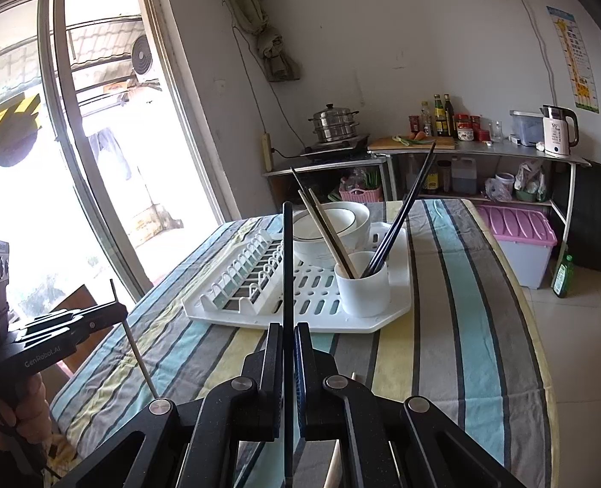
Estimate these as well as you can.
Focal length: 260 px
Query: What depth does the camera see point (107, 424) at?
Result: About 230 millimetres from the camera.
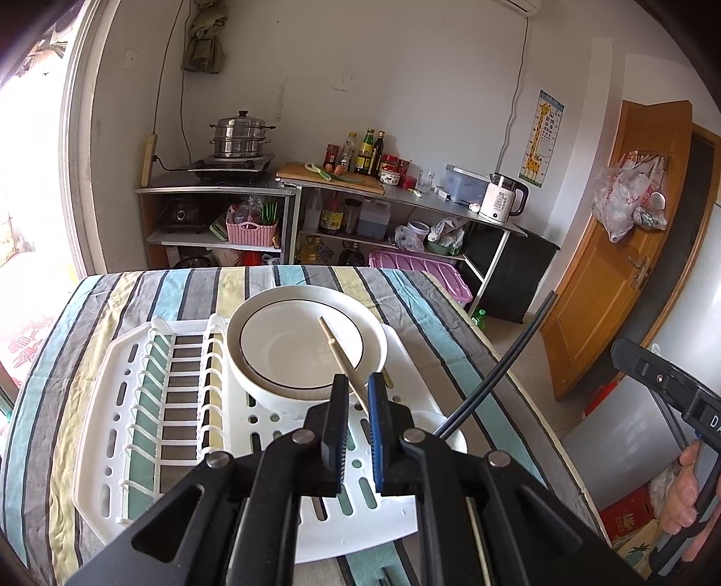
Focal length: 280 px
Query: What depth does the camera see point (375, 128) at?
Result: About 1241 millimetres from the camera.
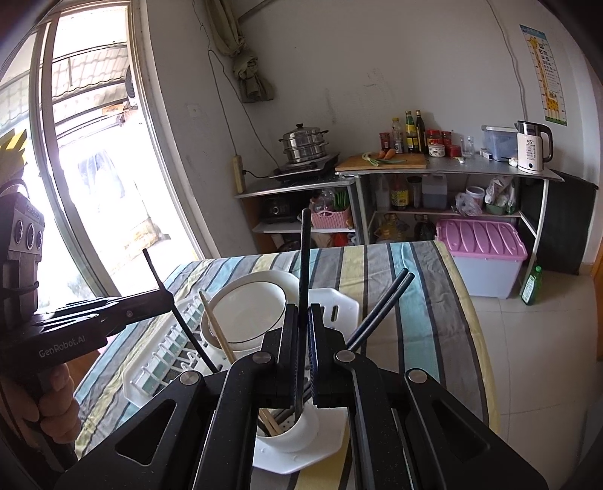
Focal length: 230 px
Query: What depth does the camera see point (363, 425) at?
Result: About 47 millimetres from the camera.
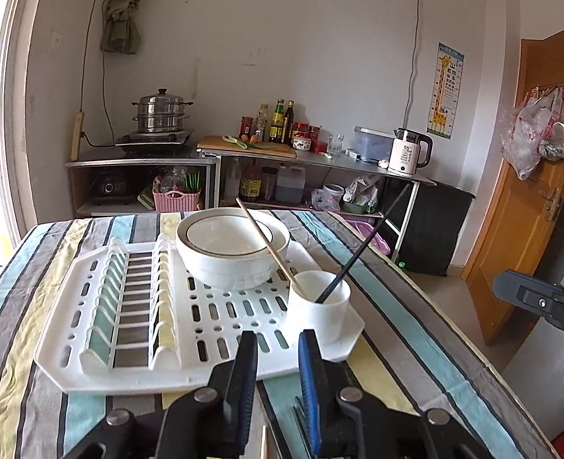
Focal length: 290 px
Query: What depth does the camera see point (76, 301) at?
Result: About 305 millimetres from the camera.
